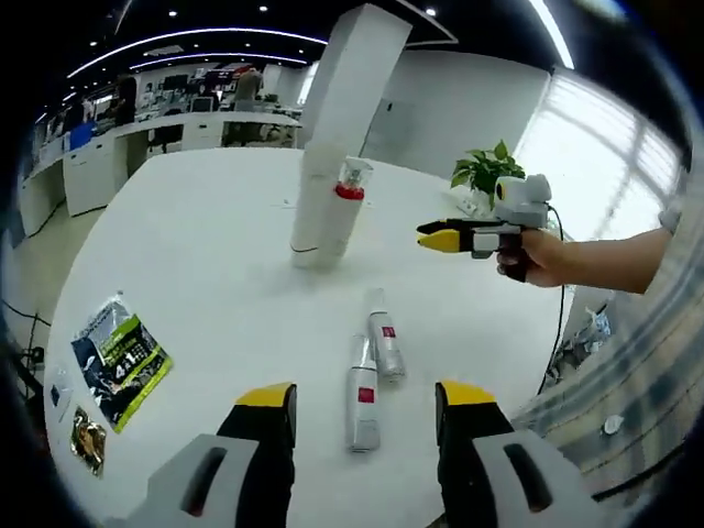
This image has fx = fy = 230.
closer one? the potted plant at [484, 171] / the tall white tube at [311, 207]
tall white tube
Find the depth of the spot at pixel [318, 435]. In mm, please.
175
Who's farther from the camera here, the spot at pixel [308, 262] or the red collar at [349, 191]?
spot at pixel [308, 262]
